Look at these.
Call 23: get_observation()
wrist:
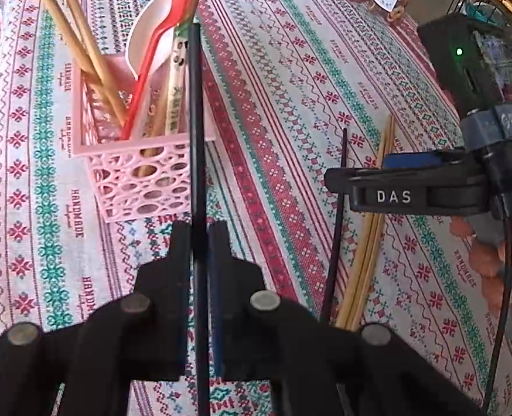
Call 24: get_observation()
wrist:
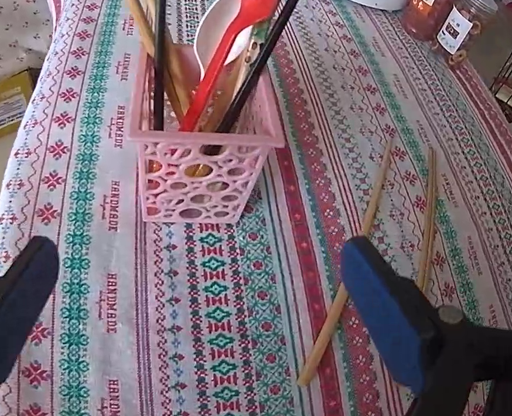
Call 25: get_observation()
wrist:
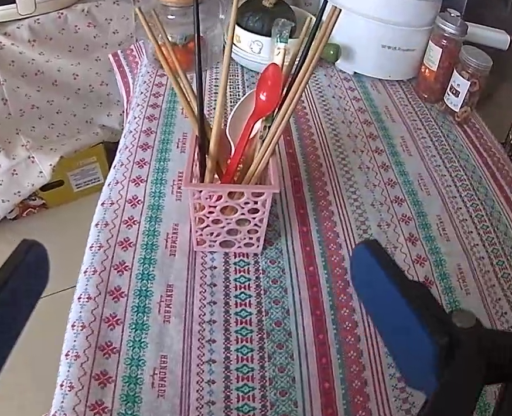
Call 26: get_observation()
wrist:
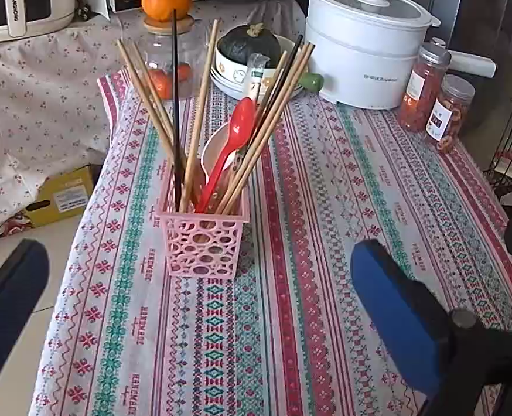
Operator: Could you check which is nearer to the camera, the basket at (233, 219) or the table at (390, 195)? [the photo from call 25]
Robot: basket
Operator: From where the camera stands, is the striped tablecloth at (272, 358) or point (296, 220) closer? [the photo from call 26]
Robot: striped tablecloth at (272, 358)
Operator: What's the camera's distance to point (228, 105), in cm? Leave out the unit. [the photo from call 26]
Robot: 57.1
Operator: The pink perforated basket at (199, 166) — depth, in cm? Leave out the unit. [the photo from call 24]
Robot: 19.6
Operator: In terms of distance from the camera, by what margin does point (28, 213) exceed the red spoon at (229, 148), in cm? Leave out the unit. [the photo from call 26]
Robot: 37.3
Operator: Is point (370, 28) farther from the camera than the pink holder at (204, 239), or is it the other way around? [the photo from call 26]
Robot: point (370, 28)
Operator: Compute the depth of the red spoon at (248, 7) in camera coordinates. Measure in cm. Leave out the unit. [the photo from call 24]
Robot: 16.2
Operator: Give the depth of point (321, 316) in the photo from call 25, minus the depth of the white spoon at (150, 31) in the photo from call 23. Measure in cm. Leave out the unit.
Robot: 14.5
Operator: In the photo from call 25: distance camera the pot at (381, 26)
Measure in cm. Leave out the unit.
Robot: 48.5
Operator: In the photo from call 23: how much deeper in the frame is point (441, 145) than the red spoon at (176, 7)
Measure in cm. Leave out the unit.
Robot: 20.4
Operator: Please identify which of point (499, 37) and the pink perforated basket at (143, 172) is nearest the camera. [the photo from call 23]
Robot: point (499, 37)
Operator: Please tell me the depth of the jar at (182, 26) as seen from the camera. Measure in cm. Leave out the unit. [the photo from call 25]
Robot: 50.2
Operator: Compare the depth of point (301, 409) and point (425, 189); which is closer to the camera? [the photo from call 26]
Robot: point (301, 409)
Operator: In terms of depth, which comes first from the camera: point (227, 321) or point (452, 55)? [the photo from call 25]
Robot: point (227, 321)
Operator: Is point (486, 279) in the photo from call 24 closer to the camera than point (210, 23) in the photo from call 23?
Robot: yes
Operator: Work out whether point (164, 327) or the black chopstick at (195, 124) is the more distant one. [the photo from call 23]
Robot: black chopstick at (195, 124)
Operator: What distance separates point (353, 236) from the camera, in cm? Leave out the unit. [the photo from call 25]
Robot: 38.0
